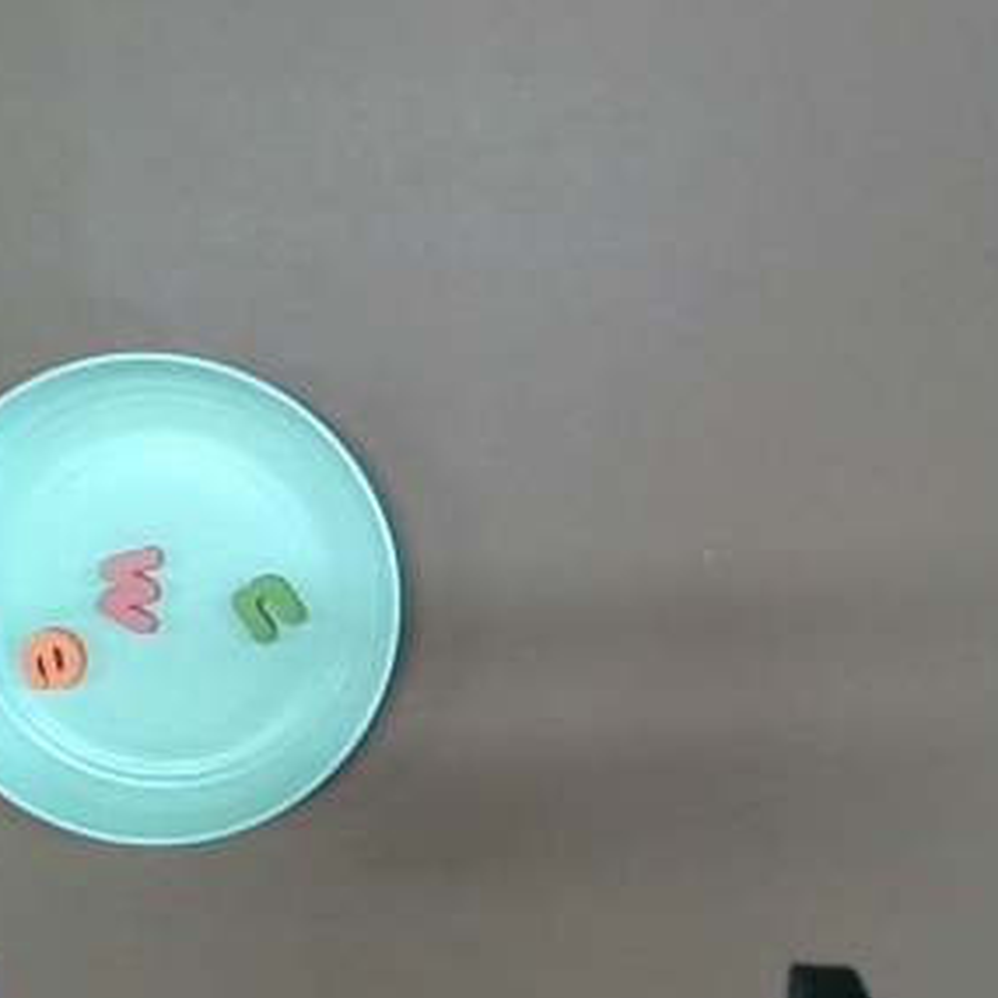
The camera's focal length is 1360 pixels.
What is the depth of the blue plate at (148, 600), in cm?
54.7
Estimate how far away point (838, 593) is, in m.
0.560
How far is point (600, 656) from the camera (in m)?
0.563
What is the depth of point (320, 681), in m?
0.553
